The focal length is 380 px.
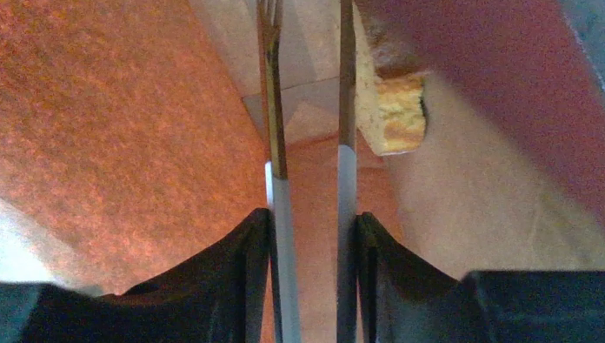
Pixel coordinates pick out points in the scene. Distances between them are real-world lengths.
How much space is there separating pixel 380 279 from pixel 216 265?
0.128 feet

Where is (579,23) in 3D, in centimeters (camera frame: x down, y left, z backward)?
(-3.7, -6.9, -8.8)

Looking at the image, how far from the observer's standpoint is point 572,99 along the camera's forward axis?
0.099 meters

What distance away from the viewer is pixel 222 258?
0.312 ft

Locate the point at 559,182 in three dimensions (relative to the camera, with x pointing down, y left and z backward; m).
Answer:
(0.004, -0.083, -0.116)

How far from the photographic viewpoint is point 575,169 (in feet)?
0.348

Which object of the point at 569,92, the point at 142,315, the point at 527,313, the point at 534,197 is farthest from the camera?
the point at 534,197

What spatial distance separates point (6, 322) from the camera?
3.6 cm

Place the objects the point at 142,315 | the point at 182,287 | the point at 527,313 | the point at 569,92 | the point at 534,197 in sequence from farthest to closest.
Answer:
the point at 534,197 > the point at 569,92 > the point at 182,287 > the point at 142,315 > the point at 527,313

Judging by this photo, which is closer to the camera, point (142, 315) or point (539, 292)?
point (539, 292)

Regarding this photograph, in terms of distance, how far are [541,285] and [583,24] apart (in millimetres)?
86

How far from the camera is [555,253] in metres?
0.131

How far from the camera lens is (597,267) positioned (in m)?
0.108

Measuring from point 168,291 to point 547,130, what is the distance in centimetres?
11.7

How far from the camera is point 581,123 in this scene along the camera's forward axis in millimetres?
97

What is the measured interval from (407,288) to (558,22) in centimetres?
8.3

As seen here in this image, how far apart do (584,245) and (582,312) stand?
0.105 metres

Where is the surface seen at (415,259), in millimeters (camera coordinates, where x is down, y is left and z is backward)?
(21, -27, -88)

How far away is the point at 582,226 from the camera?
0.110m

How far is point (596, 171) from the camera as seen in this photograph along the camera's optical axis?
0.097 m

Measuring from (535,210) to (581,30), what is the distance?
7.2 cm

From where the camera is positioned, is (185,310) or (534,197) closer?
(185,310)
